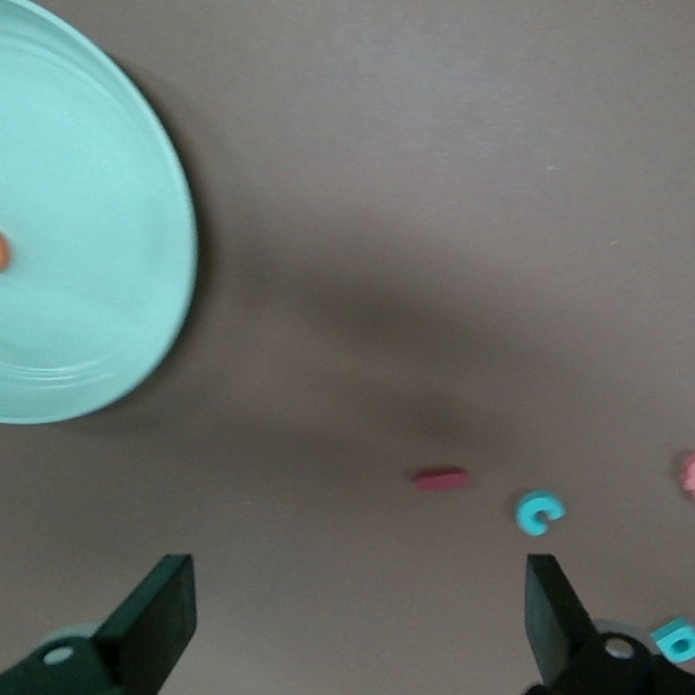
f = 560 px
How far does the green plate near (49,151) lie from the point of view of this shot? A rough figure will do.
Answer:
Around 0.27 metres.
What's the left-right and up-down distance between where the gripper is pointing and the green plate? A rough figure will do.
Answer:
Left by 0.16 metres, up by 0.15 metres.
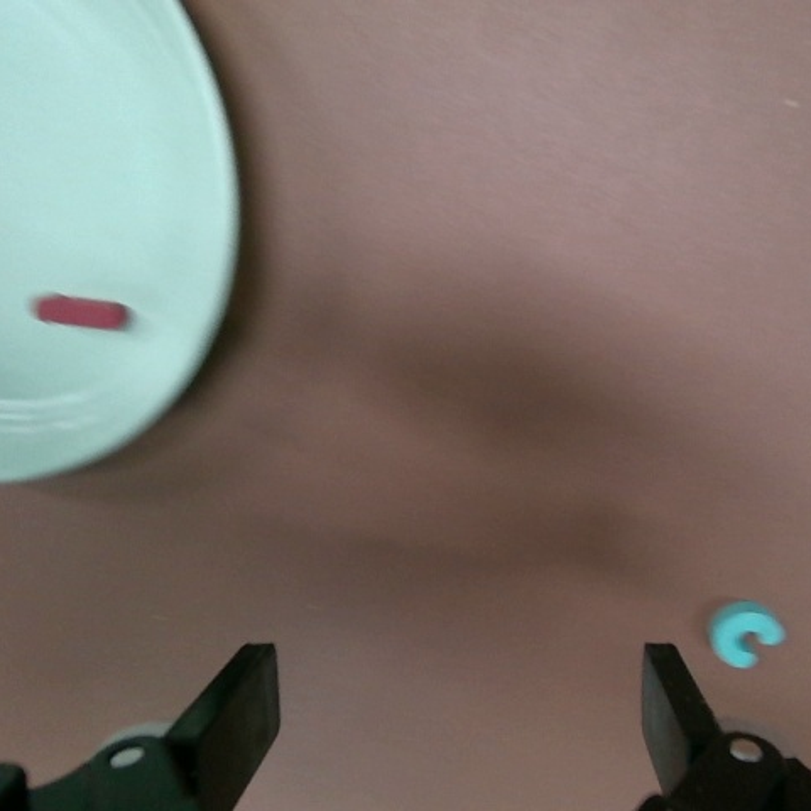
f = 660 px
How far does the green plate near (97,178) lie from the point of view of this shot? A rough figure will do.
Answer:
Around 0.21 metres.
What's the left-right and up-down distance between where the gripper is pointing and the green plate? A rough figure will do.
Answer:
Left by 0.12 metres, up by 0.13 metres.
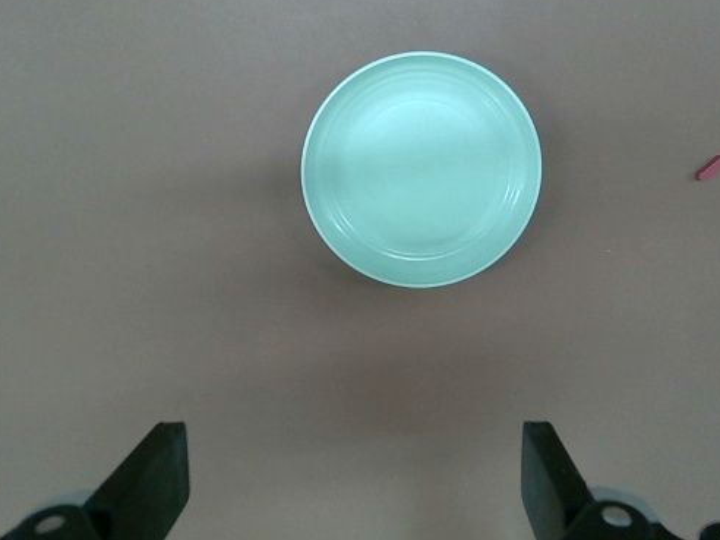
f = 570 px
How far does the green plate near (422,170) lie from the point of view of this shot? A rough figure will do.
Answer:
Around 0.49 metres.
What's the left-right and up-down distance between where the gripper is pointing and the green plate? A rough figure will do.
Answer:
Right by 0.04 metres, up by 0.08 metres.
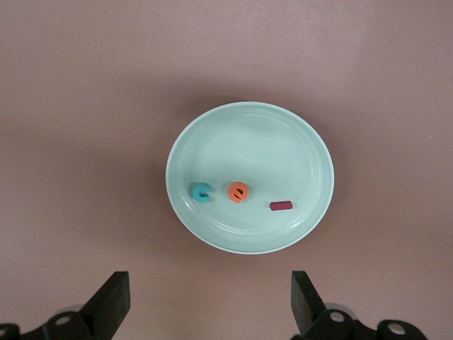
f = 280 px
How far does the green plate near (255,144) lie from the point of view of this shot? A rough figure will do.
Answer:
Around 0.33 metres.
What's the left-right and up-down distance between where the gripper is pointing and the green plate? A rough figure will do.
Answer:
Right by 0.04 metres, up by 0.08 metres.
